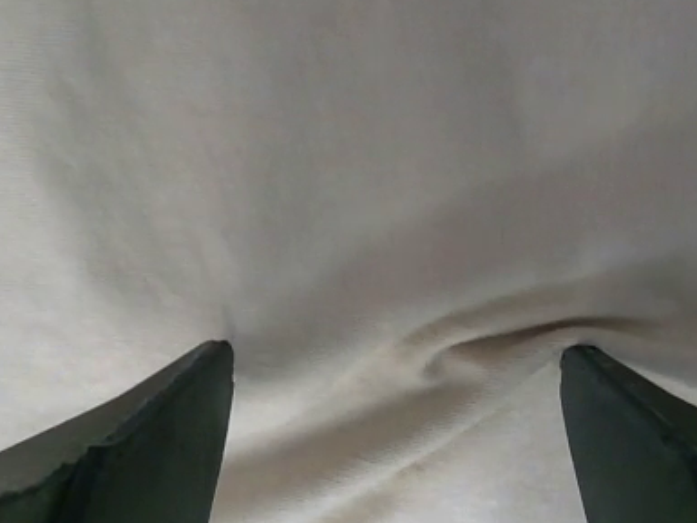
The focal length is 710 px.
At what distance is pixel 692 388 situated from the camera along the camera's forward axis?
0.147 m

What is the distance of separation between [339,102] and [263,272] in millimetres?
42

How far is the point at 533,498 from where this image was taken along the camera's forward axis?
7.10 inches

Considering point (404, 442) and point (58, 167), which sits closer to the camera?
point (58, 167)

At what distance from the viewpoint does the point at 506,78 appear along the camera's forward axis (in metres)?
0.117

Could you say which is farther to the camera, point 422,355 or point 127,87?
point 422,355

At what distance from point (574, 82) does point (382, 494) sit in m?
0.120

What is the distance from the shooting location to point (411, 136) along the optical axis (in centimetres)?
12.6

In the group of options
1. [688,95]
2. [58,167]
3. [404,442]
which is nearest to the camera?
[688,95]

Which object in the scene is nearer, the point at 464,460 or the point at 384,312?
the point at 384,312

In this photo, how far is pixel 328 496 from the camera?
19.0 centimetres

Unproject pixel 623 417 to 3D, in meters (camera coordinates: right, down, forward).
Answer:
(0.043, 0.024, 0.108)

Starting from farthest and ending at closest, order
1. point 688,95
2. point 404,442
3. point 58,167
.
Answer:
point 404,442
point 58,167
point 688,95

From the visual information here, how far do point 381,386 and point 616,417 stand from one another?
2.49 inches

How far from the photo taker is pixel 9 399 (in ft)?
0.601

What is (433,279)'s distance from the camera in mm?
143

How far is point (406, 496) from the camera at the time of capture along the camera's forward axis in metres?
0.186

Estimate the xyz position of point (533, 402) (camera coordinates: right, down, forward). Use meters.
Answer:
(0.042, 0.032, 0.160)

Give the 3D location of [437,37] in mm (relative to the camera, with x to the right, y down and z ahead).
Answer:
(15, -36, 115)

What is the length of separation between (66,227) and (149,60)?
43 millimetres

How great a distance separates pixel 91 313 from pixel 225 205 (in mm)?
46

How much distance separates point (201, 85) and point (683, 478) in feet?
0.320

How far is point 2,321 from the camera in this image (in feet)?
0.540
